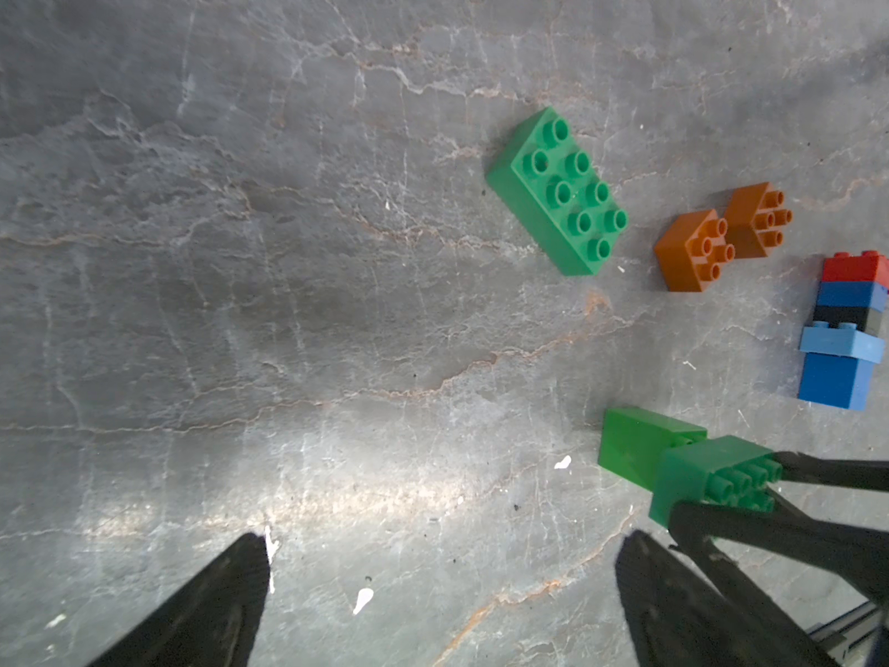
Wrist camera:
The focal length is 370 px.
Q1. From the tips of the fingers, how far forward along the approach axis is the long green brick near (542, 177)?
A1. 10.0 centimeters

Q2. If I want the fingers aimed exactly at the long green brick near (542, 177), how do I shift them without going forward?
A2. right: 4.1 centimeters, up: 7.4 centimeters

